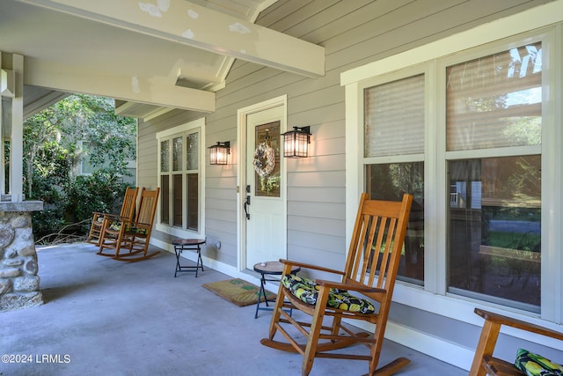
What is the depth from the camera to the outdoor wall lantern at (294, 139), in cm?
317.8
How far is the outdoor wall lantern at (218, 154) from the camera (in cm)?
445.3
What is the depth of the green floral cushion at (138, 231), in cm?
556.2
